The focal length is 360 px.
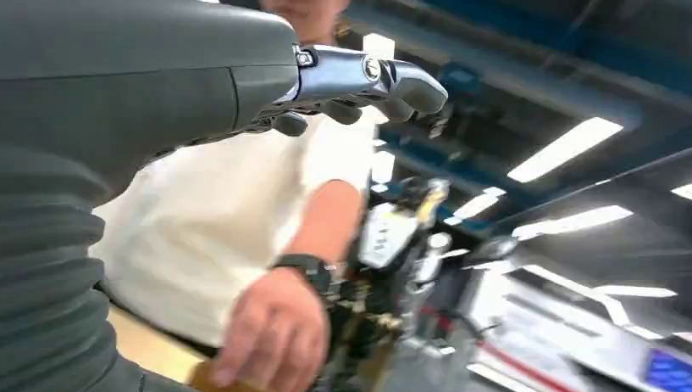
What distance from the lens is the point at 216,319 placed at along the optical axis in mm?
694

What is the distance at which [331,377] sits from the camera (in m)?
2.416

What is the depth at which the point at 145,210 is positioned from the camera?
66.7 centimetres

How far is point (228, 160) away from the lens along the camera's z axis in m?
0.669

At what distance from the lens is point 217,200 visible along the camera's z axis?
2.185 feet

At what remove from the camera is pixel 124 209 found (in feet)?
2.190

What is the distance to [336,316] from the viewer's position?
236.3 cm

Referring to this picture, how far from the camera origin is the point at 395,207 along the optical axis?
2072 millimetres

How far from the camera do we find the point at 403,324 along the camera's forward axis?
2149mm
